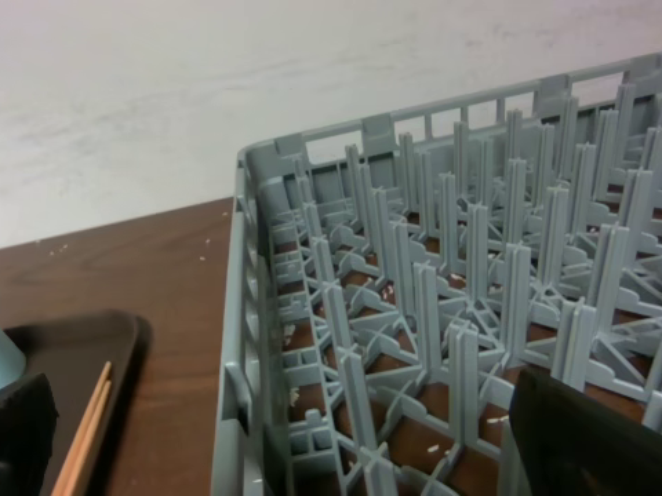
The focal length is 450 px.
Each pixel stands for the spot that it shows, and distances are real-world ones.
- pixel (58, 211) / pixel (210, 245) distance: 25.9 centimeters
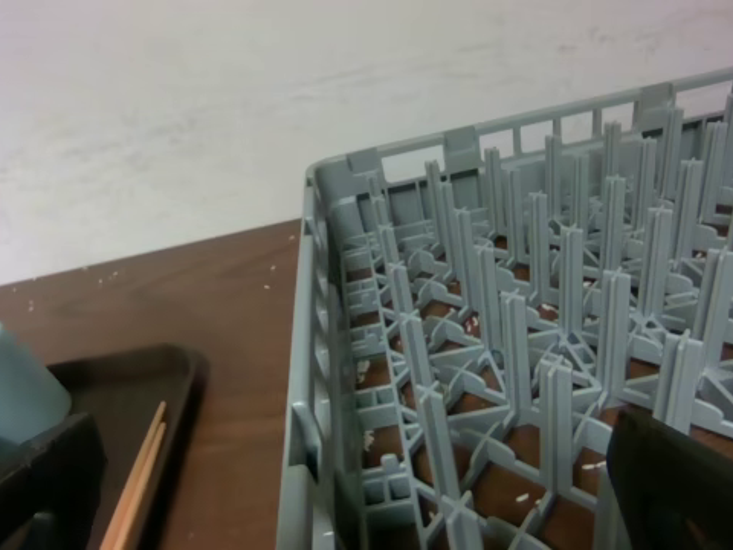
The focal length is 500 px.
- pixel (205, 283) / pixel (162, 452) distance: 23.8 centimeters
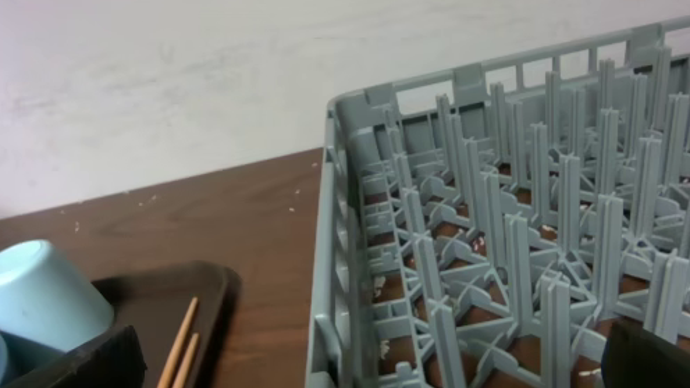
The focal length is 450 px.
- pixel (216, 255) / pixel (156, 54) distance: 27.5 centimeters
